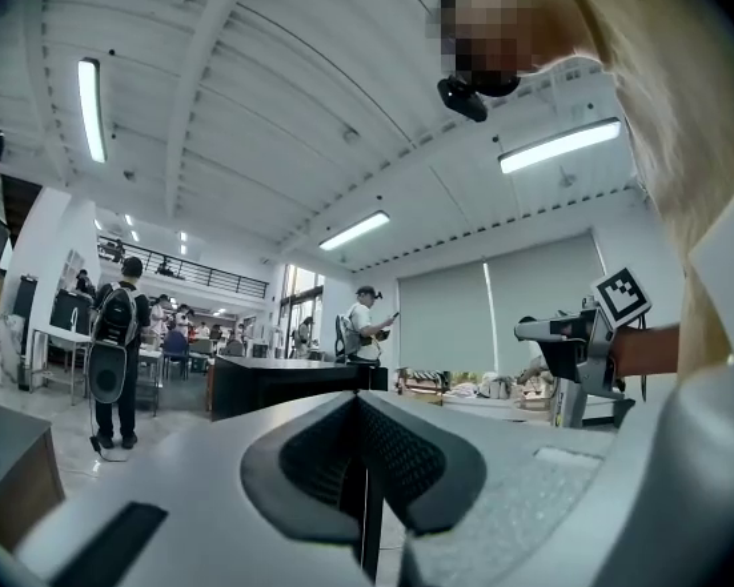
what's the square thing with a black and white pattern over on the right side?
it's a printed square marker, like the kind used for camera tracking.
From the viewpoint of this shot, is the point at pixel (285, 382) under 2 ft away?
Yes.
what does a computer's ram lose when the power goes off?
the data stored in it
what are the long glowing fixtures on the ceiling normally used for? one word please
lighting
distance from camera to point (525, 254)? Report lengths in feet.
Approx. 9.0 ft.
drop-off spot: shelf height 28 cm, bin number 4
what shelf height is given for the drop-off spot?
28 cm
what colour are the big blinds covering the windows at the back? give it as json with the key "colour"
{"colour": "grey"}
